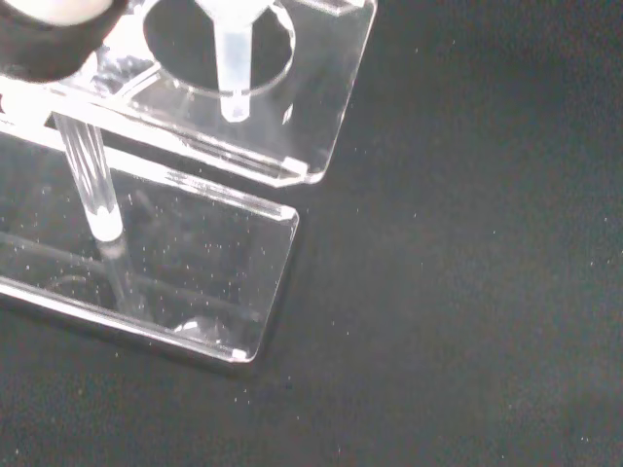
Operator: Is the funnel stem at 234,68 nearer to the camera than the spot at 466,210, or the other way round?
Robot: funnel stem at 234,68
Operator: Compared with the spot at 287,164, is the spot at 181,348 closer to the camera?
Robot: nope
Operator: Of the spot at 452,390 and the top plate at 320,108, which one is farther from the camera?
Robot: spot at 452,390
